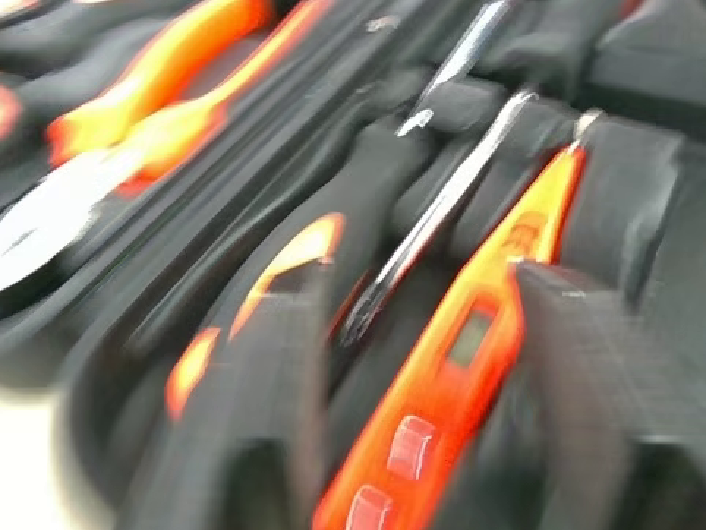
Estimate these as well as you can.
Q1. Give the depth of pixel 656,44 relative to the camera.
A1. 15.9 cm.

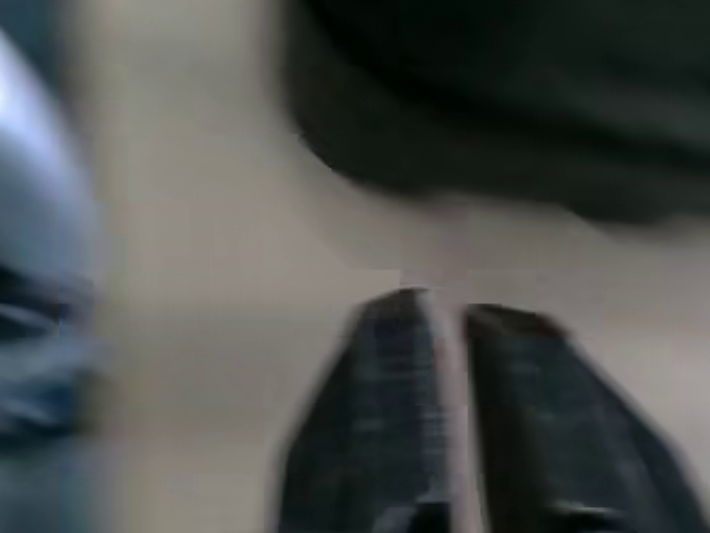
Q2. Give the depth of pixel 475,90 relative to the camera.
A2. 14.6 cm.

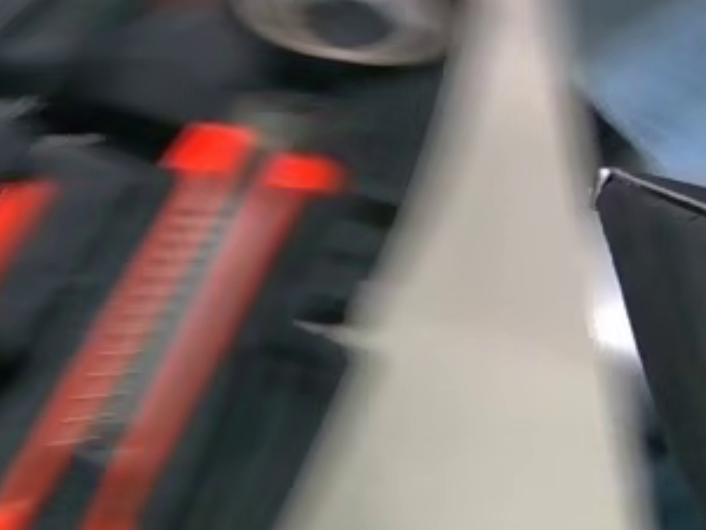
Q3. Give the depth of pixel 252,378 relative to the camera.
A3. 16.3 cm.

